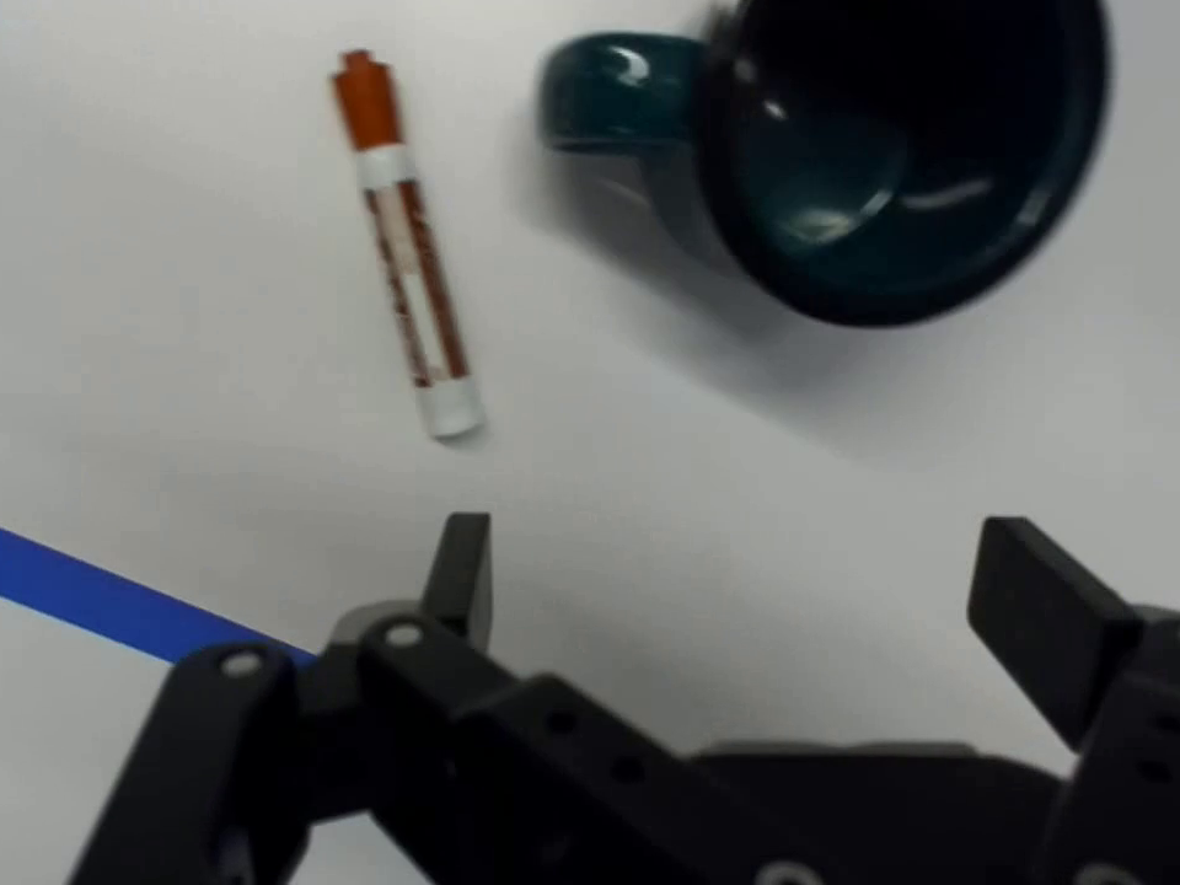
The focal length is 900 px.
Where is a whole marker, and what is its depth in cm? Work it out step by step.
Pixel: (413, 264)
Edge pixels: (353, 51), (459, 438)
Apparent span = sqrt((459 - 353)^2 + (438 - 51)^2) = 401 px
Real span ≈ 12.1 cm
Distance from the camera = focal length * real span / apparent span = 900 * 12.1 / 401 = 27.2 cm
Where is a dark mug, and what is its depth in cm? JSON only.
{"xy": [873, 277], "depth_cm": 22.7}
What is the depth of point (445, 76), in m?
0.276
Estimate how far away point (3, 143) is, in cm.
26.9
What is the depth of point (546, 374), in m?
0.304
